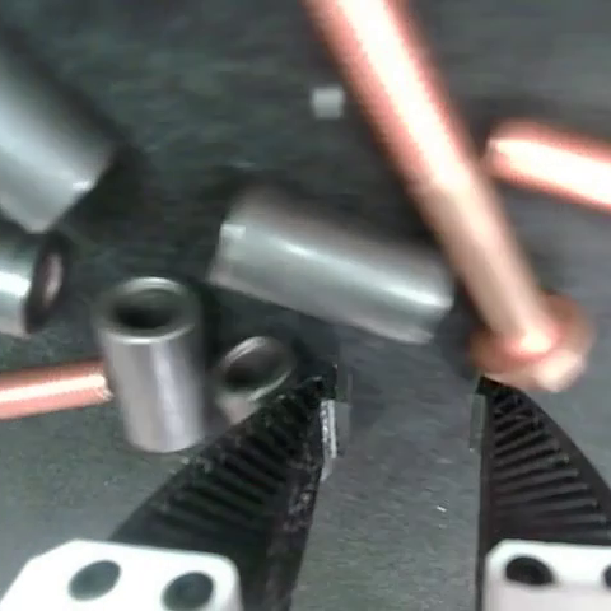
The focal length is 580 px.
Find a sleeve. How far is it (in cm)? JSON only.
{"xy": [330, 264], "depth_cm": 8.8}
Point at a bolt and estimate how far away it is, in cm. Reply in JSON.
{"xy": [432, 166], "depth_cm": 8.3}
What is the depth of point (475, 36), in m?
0.081
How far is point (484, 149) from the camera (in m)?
0.091
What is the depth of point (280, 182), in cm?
9.8
